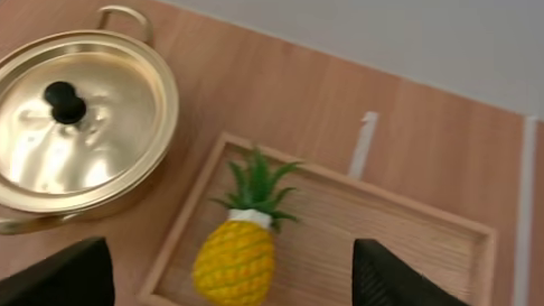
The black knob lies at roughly 32.6 cm from the camera.
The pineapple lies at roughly 30.2 cm from the camera.
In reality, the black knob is 2.1 cm wide.
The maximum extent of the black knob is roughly 3.4 cm.
